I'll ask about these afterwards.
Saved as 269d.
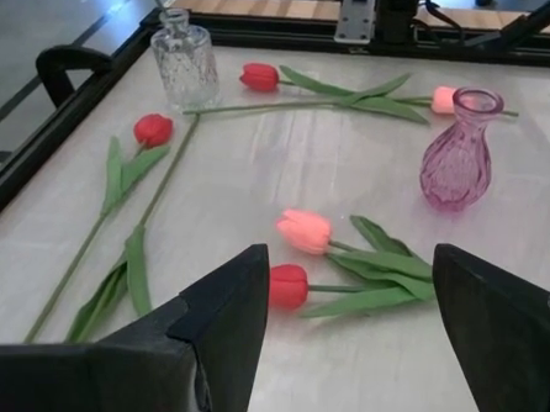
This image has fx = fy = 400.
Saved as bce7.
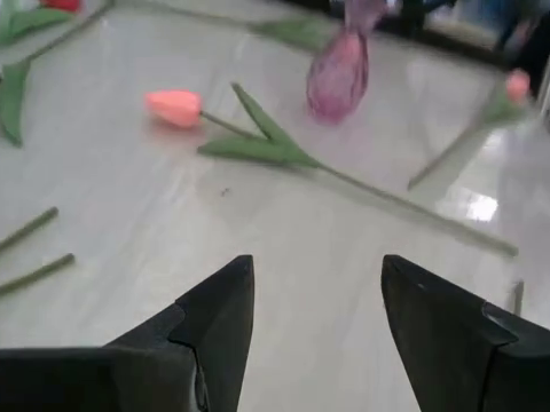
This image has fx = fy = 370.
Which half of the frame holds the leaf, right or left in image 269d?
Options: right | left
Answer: left
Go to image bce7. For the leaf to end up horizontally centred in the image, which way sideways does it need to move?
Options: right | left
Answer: right
